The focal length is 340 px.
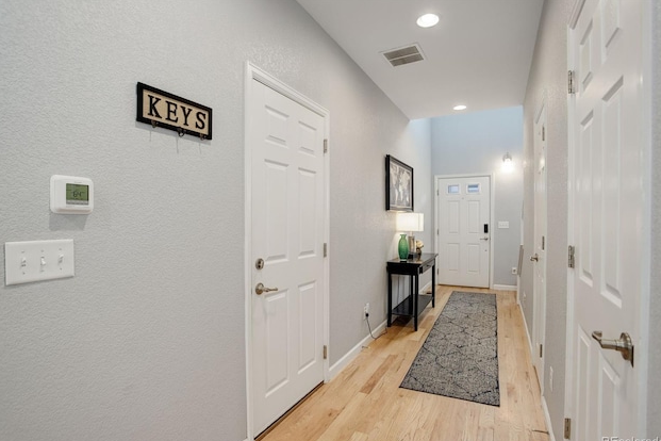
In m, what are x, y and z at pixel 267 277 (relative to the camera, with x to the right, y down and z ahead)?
(-0.37, 0.34, 2.02)

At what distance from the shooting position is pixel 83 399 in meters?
1.13

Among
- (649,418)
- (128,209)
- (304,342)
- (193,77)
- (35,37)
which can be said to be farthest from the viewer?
(304,342)

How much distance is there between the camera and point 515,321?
415cm

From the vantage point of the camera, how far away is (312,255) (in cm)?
248

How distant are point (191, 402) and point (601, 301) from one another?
1.62 metres

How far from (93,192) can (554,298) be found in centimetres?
224

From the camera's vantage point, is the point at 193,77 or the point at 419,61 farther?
the point at 419,61

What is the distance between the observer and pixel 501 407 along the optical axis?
226 centimetres

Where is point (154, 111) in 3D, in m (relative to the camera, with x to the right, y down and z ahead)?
(-0.69, -0.43, 1.35)

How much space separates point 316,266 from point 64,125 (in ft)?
5.72

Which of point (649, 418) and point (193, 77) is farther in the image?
point (193, 77)

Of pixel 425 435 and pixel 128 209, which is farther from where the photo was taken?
pixel 425 435

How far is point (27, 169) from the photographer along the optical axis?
0.99 meters

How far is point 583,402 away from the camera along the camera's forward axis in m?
1.28

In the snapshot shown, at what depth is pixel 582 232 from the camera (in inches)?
51.3

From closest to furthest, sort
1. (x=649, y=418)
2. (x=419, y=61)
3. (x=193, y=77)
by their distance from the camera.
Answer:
(x=649, y=418) → (x=193, y=77) → (x=419, y=61)

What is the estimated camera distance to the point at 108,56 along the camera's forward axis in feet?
3.91

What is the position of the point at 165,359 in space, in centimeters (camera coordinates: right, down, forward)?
(-68, 57, 140)

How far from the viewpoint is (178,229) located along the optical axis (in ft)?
4.76

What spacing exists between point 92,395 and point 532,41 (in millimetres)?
3557

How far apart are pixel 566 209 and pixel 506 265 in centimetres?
490

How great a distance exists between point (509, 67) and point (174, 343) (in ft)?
11.7
